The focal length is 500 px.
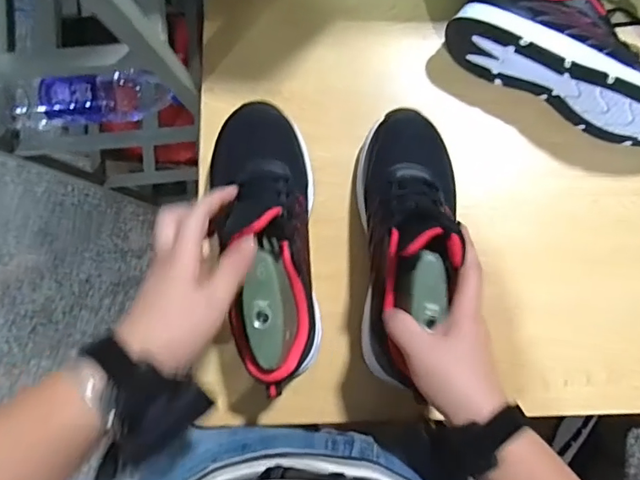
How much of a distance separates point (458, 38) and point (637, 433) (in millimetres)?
1218

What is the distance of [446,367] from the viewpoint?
376 millimetres

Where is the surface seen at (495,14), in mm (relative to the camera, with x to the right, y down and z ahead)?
(172, -219, 466)

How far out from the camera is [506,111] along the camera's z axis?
546 millimetres

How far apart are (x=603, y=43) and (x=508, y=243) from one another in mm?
219

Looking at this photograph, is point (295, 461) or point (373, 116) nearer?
point (295, 461)

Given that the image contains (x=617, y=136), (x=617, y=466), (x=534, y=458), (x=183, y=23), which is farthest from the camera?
(x=617, y=466)

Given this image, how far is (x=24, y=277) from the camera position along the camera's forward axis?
1334mm

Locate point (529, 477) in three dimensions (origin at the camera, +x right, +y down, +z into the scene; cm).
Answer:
(14.8, 16.6, 34.1)

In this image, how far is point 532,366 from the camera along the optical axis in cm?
51.6

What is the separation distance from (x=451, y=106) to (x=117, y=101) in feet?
1.415

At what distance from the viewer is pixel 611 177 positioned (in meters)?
0.519

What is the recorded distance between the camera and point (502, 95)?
1.777 ft

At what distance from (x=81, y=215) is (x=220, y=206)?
1048 mm

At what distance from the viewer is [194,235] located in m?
0.401

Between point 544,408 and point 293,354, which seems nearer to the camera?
point 293,354

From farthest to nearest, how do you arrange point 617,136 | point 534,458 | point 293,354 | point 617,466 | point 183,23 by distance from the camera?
point 617,466 → point 183,23 → point 617,136 → point 293,354 → point 534,458

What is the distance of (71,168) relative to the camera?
916 millimetres

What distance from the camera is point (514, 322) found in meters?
0.525

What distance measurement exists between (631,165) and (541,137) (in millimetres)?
104

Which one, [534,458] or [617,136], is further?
[617,136]

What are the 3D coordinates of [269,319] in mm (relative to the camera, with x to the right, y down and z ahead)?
(-39, 64, 425)

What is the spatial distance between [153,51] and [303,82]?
0.506 ft
